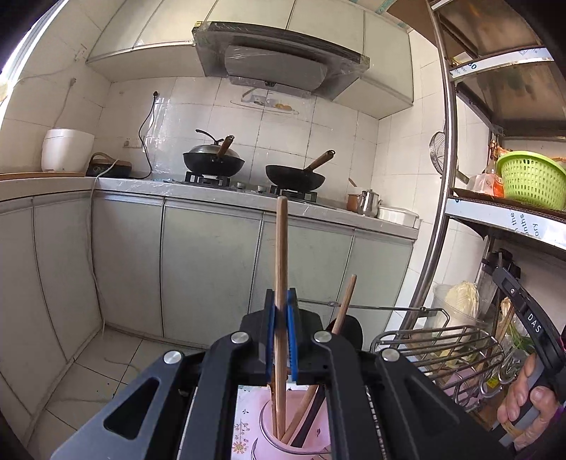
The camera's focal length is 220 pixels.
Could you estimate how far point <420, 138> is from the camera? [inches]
about 37.0 in
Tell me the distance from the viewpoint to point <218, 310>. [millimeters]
about 878 mm
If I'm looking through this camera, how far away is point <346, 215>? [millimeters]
about 866 mm
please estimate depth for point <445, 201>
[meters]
about 0.415 m
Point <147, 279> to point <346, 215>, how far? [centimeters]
about 87.9 cm
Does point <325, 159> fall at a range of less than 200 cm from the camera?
yes
